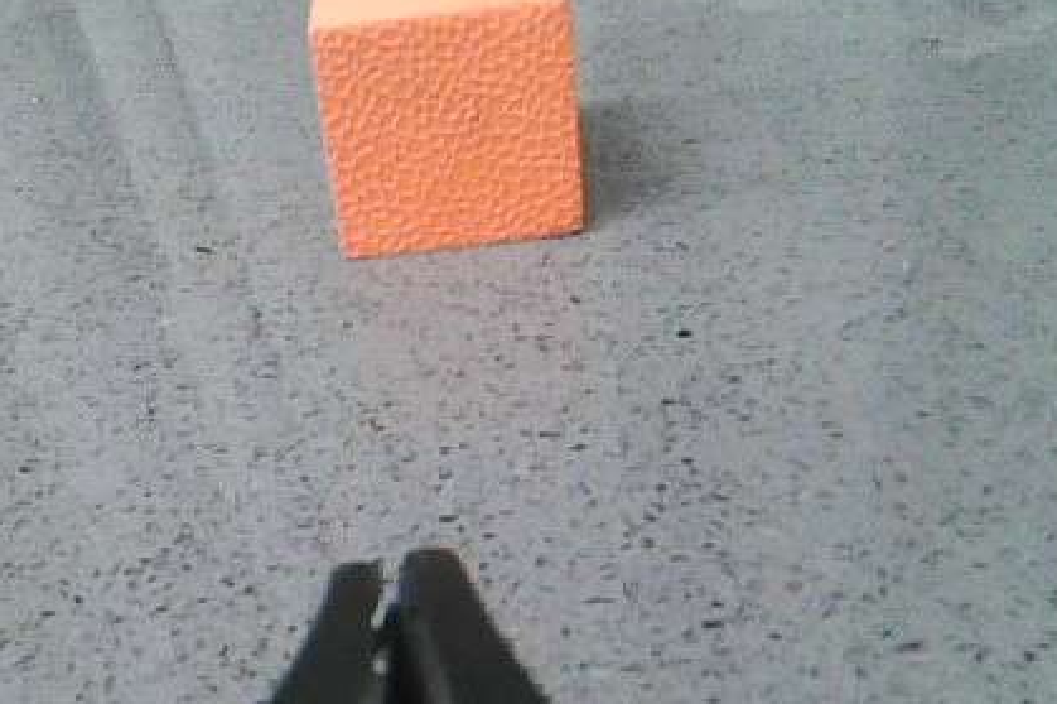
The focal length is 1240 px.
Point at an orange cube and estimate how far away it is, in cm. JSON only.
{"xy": [447, 119], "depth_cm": 28.7}
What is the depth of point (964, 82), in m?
0.349
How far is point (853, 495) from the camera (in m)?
0.214
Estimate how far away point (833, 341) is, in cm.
25.3
